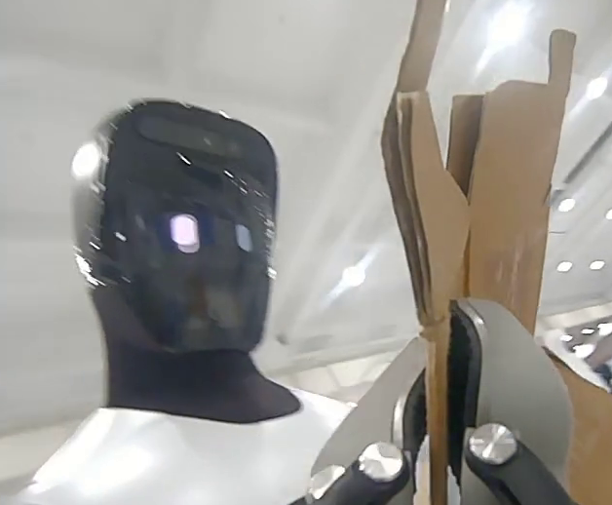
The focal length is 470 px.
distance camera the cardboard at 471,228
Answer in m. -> 0.12 metres
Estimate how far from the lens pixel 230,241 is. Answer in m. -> 0.44 metres
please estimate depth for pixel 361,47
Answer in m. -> 4.46 metres
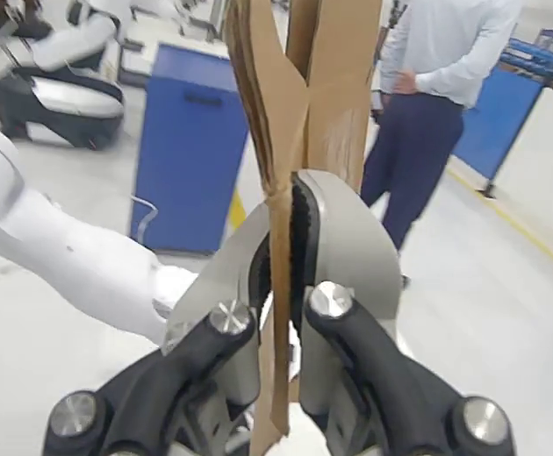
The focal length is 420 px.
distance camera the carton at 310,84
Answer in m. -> 0.12 metres
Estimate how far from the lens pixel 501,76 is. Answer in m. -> 3.91 metres
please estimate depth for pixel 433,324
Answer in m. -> 2.18 metres
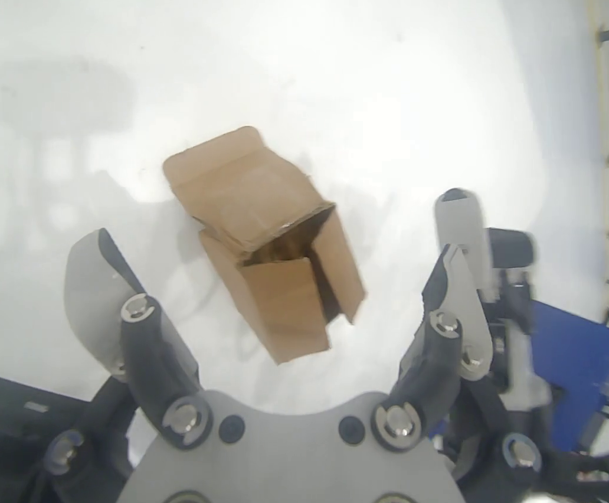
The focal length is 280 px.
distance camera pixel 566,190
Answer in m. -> 2.32 metres
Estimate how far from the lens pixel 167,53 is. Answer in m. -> 0.17 metres
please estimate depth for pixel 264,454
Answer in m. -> 0.06 metres
